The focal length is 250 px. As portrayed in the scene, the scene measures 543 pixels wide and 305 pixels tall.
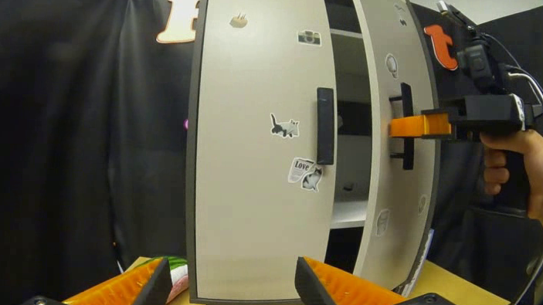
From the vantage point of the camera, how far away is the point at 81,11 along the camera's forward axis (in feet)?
1.499

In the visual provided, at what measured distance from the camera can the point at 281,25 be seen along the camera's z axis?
420 mm

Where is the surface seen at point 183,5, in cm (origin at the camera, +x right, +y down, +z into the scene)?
(-31.9, -66.3, 76.7)

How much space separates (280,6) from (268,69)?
0.172 metres

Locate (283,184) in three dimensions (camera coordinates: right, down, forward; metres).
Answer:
(0.021, 0.062, 0.425)

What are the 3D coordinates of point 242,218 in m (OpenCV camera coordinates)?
(-0.049, 0.132, 0.416)

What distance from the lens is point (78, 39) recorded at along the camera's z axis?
488mm

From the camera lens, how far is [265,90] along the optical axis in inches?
16.32

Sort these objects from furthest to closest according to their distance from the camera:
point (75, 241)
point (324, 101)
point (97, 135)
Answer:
point (97, 135) → point (75, 241) → point (324, 101)

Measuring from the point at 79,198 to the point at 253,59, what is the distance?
67.9 centimetres

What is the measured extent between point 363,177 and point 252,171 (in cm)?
49.5

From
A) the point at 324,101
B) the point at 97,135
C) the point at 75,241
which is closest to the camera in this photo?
the point at 324,101

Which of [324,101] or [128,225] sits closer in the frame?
[324,101]

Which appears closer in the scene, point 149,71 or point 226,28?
point 226,28

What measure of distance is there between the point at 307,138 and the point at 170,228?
0.685m

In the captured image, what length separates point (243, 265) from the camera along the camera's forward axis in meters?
0.422

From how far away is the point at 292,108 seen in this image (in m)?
0.422

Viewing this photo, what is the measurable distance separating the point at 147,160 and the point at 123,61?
455mm

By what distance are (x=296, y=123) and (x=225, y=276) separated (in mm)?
354

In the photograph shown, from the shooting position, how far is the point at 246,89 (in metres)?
0.409

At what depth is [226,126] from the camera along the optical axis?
40.6cm

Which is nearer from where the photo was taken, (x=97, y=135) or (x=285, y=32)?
(x=285, y=32)

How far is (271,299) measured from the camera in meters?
0.436
